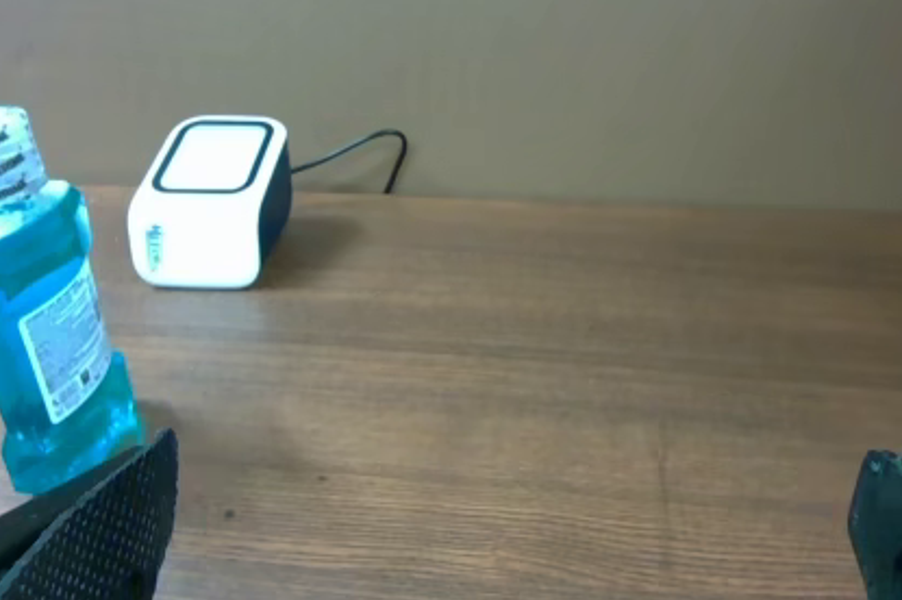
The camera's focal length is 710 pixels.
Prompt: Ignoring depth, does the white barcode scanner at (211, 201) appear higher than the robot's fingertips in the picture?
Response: Yes

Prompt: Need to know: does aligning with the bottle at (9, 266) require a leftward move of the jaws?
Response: Yes

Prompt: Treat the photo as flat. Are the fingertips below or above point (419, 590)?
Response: Above

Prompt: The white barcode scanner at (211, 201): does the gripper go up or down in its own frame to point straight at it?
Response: Down

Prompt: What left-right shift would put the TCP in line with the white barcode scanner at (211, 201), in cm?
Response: 20.5 cm left

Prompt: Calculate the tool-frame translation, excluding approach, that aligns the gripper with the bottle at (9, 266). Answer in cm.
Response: 19.8 cm left, 5.8 cm down

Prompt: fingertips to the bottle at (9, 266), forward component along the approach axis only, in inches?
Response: About 6.7 in

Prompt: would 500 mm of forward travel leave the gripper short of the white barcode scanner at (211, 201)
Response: No

